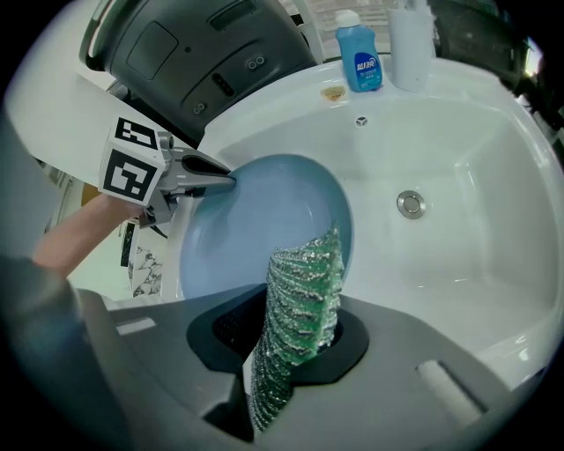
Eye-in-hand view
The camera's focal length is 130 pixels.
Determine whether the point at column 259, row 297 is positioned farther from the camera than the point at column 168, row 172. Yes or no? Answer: no
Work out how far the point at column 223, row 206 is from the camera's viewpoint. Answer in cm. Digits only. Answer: 22
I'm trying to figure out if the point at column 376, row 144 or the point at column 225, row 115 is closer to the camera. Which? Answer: point at column 376, row 144
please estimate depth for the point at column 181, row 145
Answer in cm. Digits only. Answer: 38
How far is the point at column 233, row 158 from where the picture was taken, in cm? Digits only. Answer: 26
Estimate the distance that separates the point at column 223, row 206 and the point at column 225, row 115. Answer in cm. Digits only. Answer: 23
